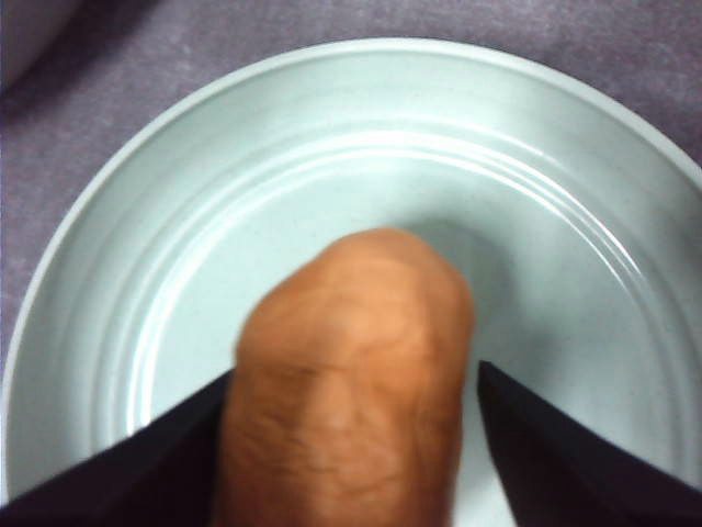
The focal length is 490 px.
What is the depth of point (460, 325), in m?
0.104
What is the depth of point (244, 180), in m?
0.149
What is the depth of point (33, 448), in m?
0.140
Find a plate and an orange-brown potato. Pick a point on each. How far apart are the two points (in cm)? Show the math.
Plate: at (562, 203), depth ≈ 13.2 cm
Orange-brown potato: at (340, 436), depth ≈ 9.0 cm
Gap across the image ≈ 7.4 cm
Depth gap = 13.2 - 9.0 = 4.2 cm
Straight-line distance = √(gap across the image² + depth gap²) = √(7.4² + 4.2²) = 8.5 cm
